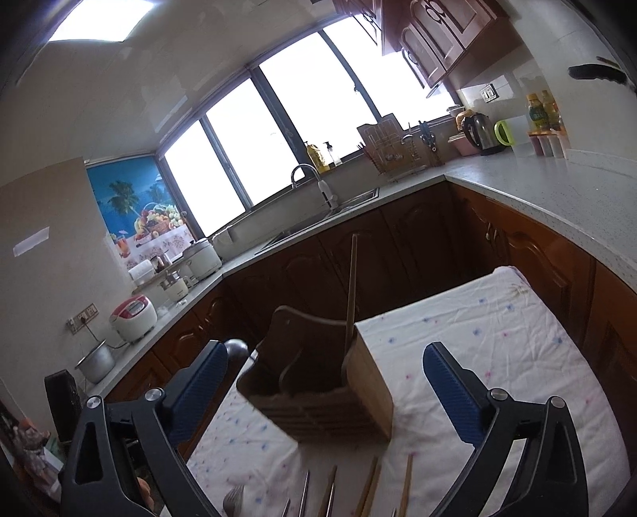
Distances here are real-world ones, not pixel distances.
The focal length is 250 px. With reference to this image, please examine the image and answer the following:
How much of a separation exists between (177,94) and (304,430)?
193.5 centimetres

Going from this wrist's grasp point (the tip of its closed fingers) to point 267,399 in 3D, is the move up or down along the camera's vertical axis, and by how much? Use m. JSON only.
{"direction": "down", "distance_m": 0.086}

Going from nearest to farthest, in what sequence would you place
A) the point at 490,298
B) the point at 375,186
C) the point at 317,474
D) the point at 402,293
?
the point at 317,474 → the point at 490,298 → the point at 402,293 → the point at 375,186

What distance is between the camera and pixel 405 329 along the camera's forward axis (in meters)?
0.346

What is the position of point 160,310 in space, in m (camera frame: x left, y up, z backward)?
(0.896, -0.208, -1.127)

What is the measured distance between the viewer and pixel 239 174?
1597mm

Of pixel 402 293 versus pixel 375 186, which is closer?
pixel 402 293

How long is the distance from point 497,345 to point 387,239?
31.84 inches

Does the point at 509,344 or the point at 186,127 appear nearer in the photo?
the point at 509,344

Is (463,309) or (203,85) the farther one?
(203,85)

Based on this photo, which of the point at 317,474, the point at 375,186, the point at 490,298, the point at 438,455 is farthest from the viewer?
the point at 375,186

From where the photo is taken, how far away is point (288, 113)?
53.42 inches

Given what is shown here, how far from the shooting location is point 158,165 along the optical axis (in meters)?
1.656

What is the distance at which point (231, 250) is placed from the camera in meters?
1.743

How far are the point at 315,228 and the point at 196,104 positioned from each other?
59.71 inches

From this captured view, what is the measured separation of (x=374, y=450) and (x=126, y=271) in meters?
1.634

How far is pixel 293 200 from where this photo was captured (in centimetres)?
151.0

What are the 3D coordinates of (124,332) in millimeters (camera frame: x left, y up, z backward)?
(922, -278, -831)

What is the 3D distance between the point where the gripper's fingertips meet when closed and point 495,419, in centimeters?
9.5

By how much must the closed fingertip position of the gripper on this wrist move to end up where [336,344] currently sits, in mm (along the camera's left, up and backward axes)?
(-11, -31, -91)

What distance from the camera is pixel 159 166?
1.664 metres

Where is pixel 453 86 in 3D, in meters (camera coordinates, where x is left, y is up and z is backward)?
(-0.716, 1.022, -0.904)

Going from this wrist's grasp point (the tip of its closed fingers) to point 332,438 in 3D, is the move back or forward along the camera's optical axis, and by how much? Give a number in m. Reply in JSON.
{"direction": "forward", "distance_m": 0.093}

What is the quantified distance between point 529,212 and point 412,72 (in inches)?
55.54

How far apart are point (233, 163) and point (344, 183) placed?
33.18 inches

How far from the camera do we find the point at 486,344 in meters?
0.238

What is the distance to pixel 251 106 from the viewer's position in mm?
1376
